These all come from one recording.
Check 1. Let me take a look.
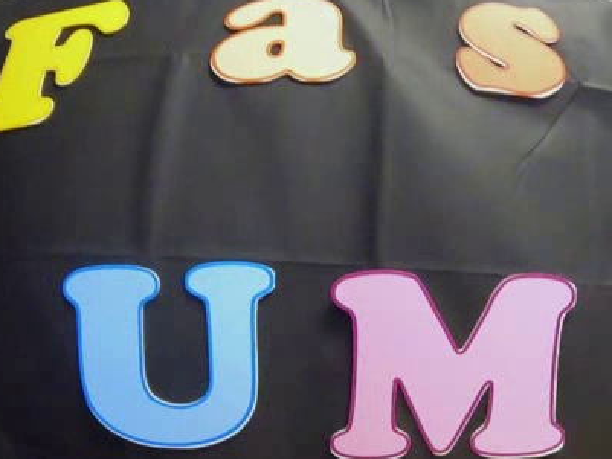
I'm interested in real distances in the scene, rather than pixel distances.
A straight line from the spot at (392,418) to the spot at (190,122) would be 61.0 cm long.
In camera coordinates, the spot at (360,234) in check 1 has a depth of 71.0 cm.
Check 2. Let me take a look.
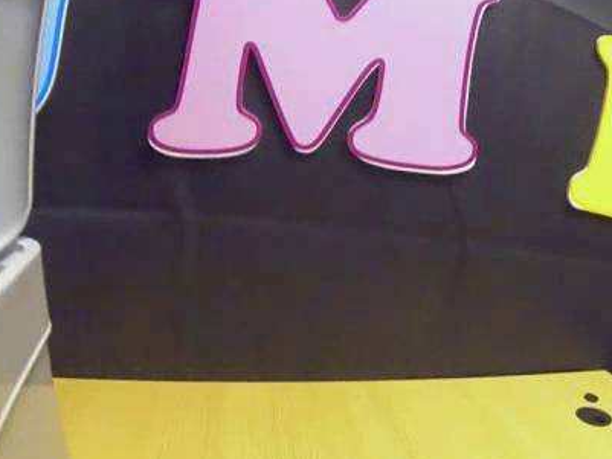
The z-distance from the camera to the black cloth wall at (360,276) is 57.0 cm.
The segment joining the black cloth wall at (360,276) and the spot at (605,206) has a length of 34.8 cm.
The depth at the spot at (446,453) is 46.2 cm.
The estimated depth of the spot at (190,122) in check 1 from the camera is 77.3 cm.
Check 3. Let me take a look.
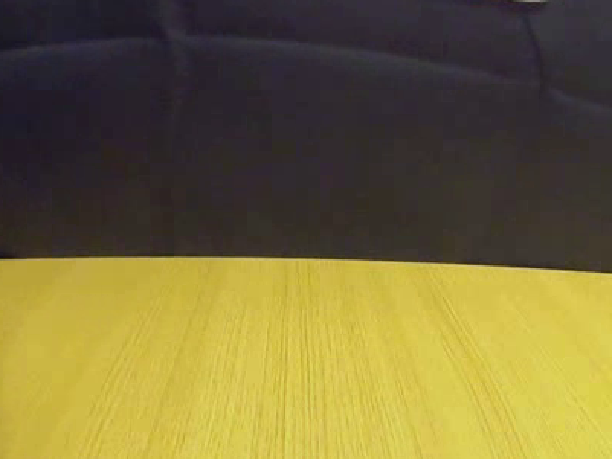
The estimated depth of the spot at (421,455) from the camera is 25.4 cm.
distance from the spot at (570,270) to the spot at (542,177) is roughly 14.4 cm
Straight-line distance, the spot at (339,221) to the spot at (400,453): 27.8 cm.
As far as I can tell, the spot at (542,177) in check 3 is 45.7 cm from the camera.
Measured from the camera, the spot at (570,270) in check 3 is 51.2 cm away.
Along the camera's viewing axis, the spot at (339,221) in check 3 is 48.3 cm out.
